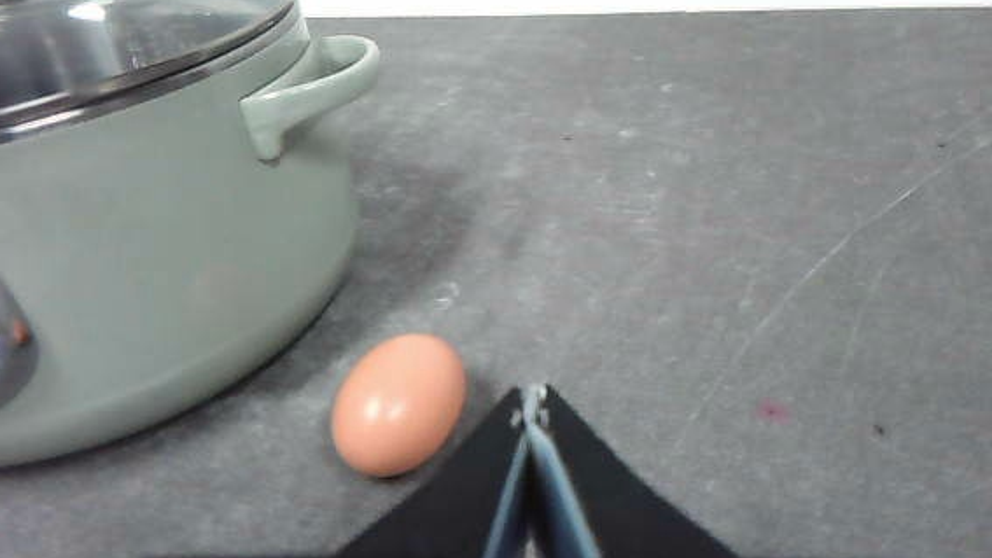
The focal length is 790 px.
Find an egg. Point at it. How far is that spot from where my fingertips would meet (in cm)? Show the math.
Where the fingertips would meet: pixel (531, 406), depth ≈ 13.4 cm
Egg: pixel (399, 401), depth ≈ 27.6 cm
Ahead = object depth - fingertip depth = 27.6 - 13.4 = 14.2 cm
Right of the fingertips ≈ -4.6 cm
Down from the fingertips ≈ 2.6 cm
Total distance = sqrt(ahead^2 + right^2 + down^2) = sqrt(14.2^2 + (-4.6)^2 + 2.6^2) = 15.2 cm
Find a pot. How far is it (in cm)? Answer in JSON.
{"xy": [135, 277], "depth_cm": 26.7}
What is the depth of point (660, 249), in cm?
40.1
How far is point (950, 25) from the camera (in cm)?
64.4
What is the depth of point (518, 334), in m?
0.35
